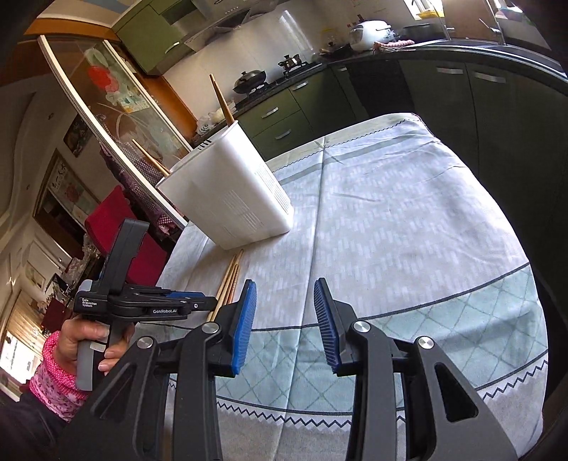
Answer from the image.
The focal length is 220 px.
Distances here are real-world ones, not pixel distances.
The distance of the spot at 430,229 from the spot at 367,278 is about 0.09 meters.
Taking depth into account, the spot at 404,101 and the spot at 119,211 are 1.66 meters apart.
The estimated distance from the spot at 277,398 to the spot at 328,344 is 0.13 meters.
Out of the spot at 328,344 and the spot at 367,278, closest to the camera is the spot at 328,344.
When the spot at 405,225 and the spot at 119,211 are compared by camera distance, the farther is the spot at 119,211.
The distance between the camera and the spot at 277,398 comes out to 0.16 meters.
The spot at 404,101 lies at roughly 0.86 meters from the camera.
